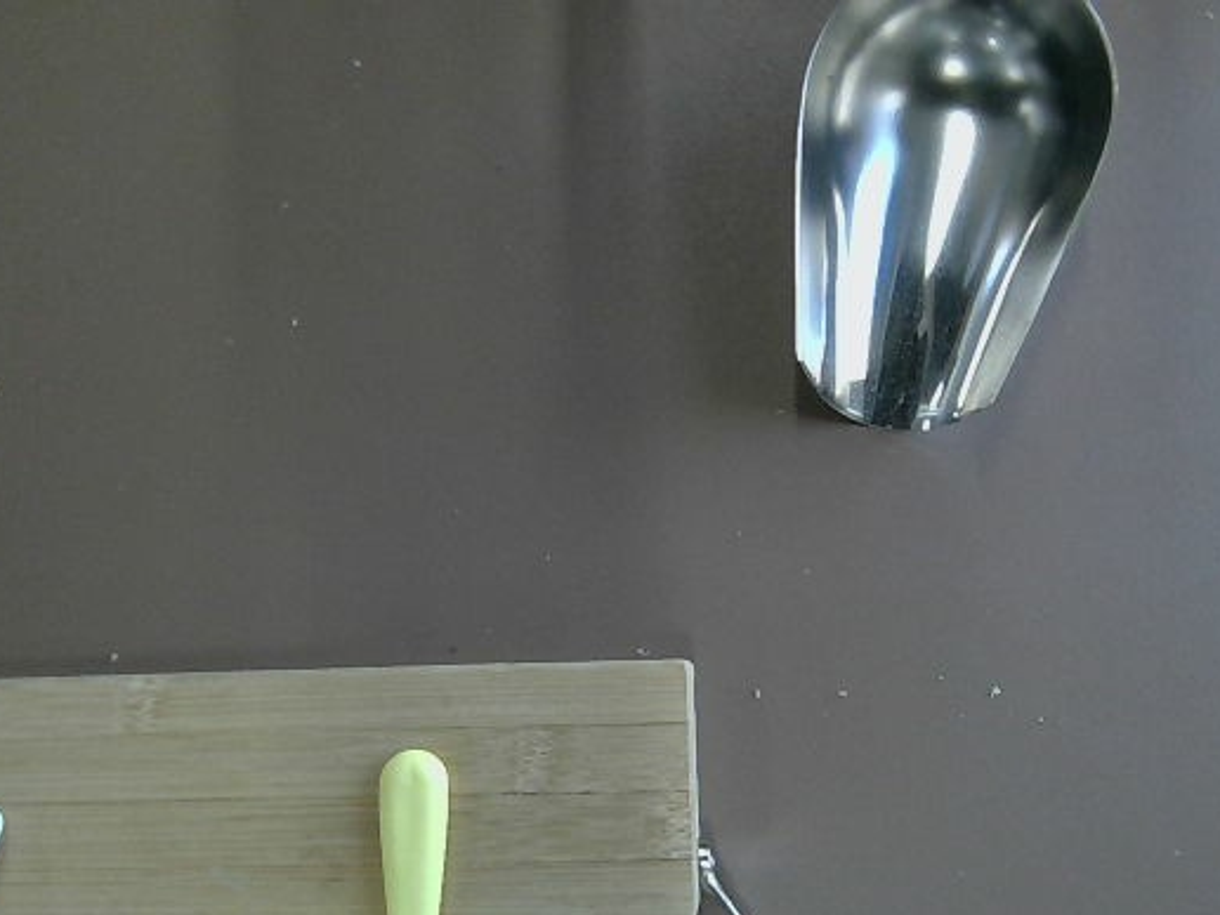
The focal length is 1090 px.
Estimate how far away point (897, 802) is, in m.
0.37
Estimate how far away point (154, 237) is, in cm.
39.0
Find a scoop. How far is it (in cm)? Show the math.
Pixel: (956, 201)
Endpoints: (797, 210), (1077, 217)
Size in the image = √((1077 − 797)² + (217 − 210)²) = 280 px
True size ≈ 9.0 cm
Depth = focal length × true size / size in the image = 1090 × 9.0 / 280 = 35.0 cm
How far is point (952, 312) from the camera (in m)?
0.35
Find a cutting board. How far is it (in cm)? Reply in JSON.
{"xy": [253, 802], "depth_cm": 36.3}
